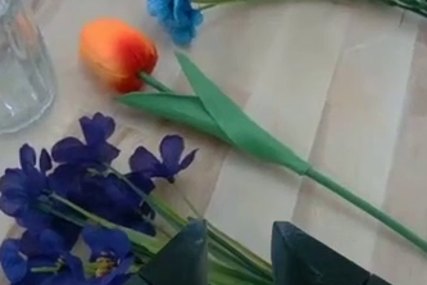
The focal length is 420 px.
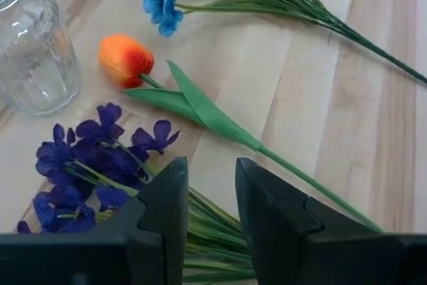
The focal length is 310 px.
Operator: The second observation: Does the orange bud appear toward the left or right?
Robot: left
